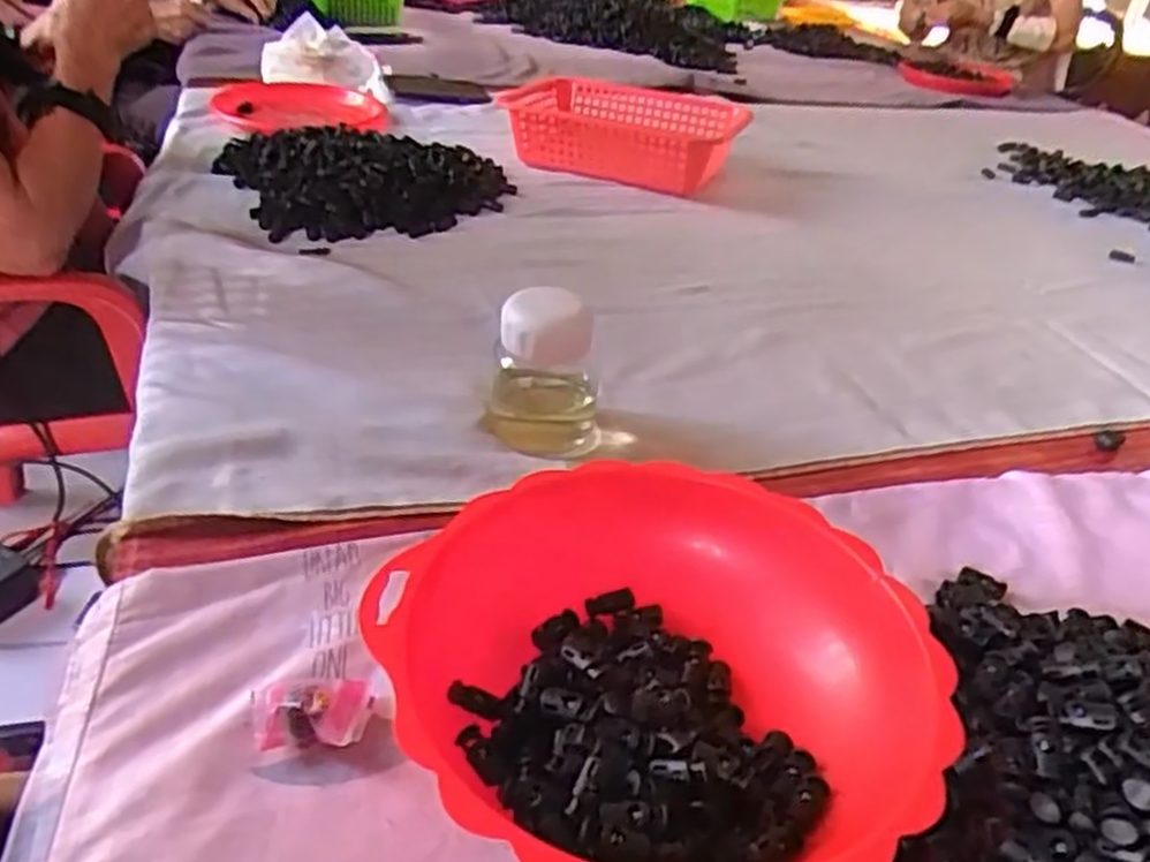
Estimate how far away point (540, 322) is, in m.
0.56
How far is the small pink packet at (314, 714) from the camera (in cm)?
41.3
